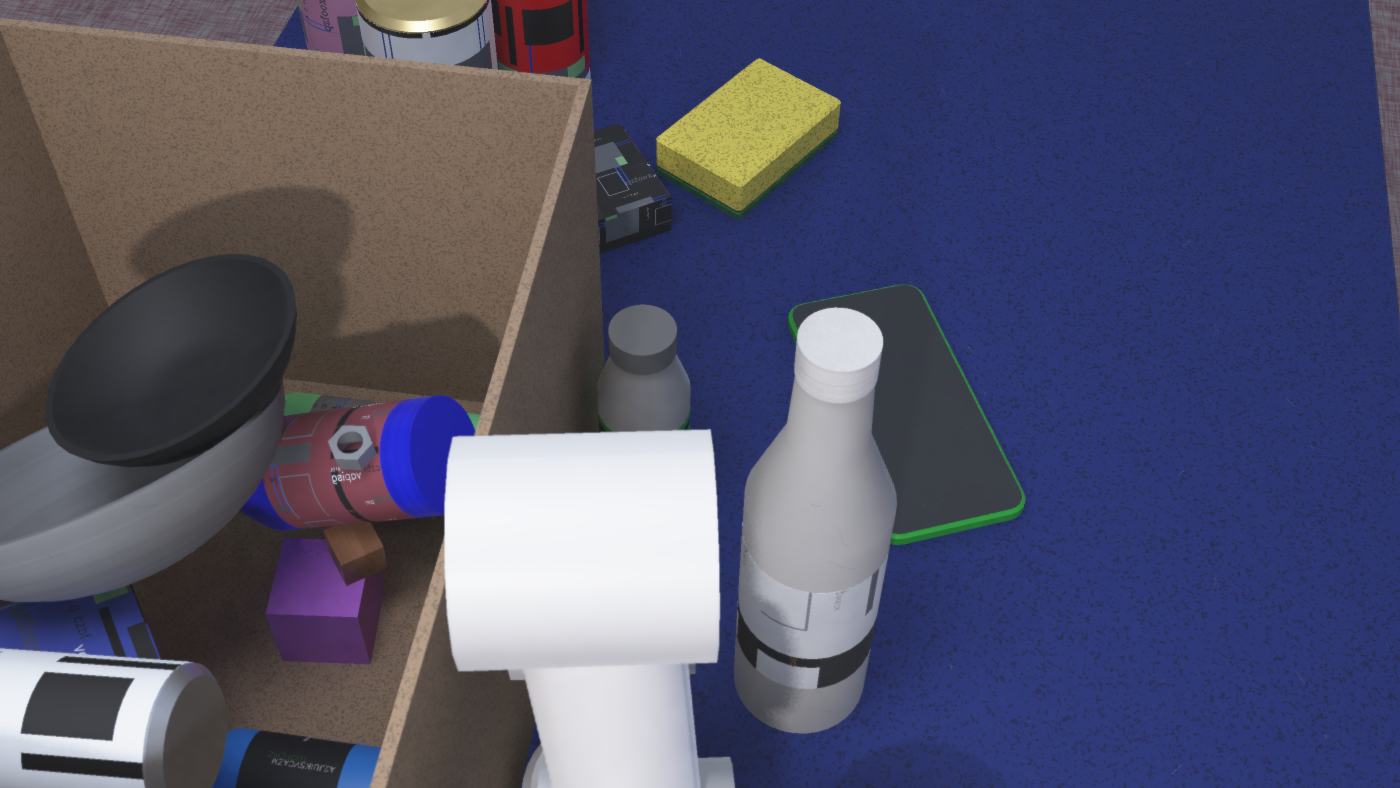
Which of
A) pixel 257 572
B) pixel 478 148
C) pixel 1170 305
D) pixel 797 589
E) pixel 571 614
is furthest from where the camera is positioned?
pixel 1170 305

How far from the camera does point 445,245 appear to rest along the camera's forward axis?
749 mm

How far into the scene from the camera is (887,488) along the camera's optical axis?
24.36 inches

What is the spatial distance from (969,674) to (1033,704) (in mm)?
31

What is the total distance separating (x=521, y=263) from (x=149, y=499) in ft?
0.777

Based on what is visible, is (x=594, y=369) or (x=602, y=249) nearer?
(x=594, y=369)

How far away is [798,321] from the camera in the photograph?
0.868 m

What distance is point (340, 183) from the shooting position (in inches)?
28.63

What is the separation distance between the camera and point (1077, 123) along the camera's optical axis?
0.989 metres

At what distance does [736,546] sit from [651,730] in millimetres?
357

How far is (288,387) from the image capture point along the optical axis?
840 millimetres

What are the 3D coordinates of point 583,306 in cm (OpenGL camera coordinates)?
(-5.2, 3.9, -71.6)

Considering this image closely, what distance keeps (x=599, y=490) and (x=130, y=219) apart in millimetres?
477

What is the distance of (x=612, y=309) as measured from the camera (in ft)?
2.897

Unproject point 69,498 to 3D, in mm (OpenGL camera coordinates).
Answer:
(-266, -44, -679)

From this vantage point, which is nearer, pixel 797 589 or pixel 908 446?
pixel 797 589

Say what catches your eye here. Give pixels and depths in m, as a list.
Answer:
- bowl [175,363]: 0.654 m
- nut [348,438]: 0.661 m

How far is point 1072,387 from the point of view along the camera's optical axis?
33.54 inches
